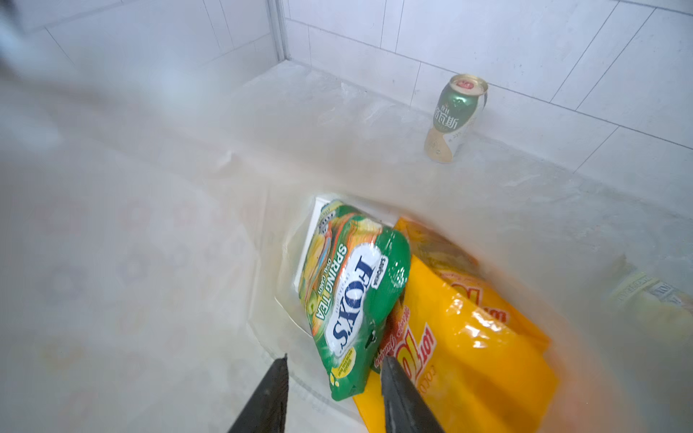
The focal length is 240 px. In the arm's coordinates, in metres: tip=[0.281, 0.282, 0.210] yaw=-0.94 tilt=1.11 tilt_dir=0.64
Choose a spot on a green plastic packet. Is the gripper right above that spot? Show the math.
Green plastic packet: pixel (352, 292)
Going straight down, the gripper lands at: (337, 402)
Gap right in the picture ~ 0.014 m
Gap up in the picture ~ 0.065 m
Picture right, in the arm's axes = (cos(yaw), sin(yaw)) = (cos(-0.94), sin(-0.94)) = (0.590, -0.808)
Picture up, in the arm's axes = (-sin(yaw), cos(yaw)) = (0.808, 0.590)
Move = gap right * picture right + gap up * picture up = 0.014 * (0.590, -0.808) + 0.065 * (0.808, 0.590) = (0.061, 0.027) m
Target = tip + move = (0.281, 0.282) + (0.061, 0.027) = (0.342, 0.309) m
Distance to move = sqrt(0.061**2 + 0.027**2) = 0.067 m
Lined up (within 0.02 m)? 0.067 >= 0.02, so no
